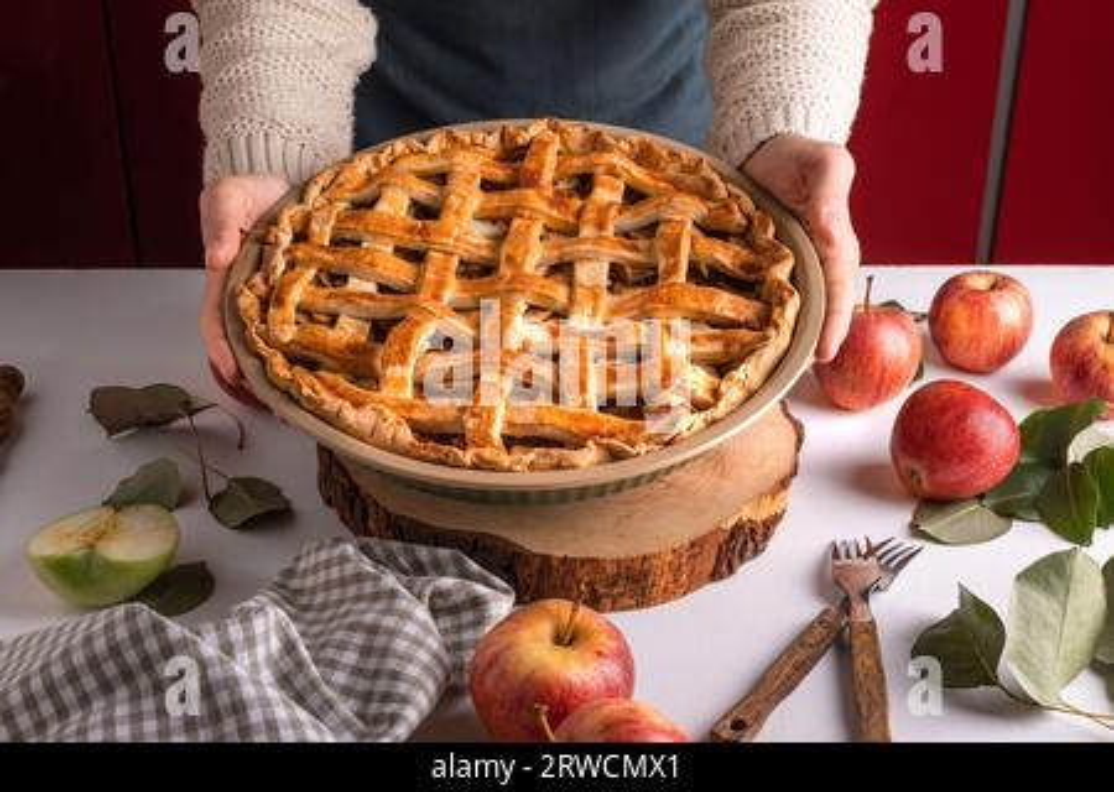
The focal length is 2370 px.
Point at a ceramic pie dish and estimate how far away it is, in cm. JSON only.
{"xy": [543, 280], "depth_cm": 117.1}
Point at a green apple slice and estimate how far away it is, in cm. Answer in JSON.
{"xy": [105, 553], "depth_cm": 109.7}
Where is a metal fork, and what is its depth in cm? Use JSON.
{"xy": [810, 644], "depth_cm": 107.0}
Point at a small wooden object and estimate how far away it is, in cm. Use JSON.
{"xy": [600, 530], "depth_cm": 111.5}
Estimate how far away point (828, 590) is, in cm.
111.8
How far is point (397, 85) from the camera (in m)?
1.46
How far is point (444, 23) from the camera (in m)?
1.42
